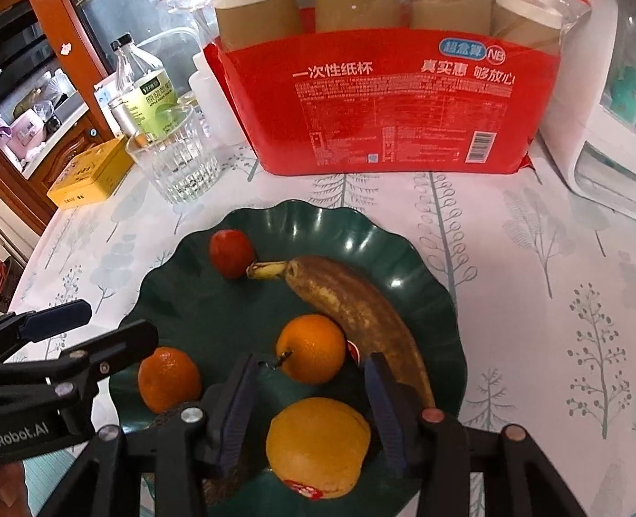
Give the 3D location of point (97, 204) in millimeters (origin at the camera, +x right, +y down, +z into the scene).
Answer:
(-339, -93, 350)

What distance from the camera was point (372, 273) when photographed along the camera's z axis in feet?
0.63

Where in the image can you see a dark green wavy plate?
(196,318)

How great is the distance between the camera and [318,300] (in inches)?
6.66

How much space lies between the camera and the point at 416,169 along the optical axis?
0.854 ft

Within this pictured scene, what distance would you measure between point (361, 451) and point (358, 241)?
0.14m

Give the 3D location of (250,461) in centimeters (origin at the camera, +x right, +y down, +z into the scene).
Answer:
(-4.2, 12.4, 14.3)

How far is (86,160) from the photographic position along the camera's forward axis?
1.172 feet

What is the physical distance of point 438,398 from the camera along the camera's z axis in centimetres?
13.5

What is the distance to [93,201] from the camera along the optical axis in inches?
13.90

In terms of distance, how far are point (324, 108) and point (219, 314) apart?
0.18 metres

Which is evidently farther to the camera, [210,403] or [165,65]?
[165,65]

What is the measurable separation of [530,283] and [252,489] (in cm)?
24.8

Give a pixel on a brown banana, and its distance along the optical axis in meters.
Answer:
(358, 308), 0.159 meters

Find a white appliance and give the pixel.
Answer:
(619, 147)

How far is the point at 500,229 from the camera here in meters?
0.21

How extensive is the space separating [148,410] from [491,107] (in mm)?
348

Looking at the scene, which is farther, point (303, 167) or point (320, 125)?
point (303, 167)

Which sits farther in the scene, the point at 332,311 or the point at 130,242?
the point at 130,242

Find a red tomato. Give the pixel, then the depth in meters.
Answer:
(232, 252), 0.199 meters

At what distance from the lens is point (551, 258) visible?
0.19 m

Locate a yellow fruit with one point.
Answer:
(317,451)

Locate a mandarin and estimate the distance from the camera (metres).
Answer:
(168, 378), 0.149 metres
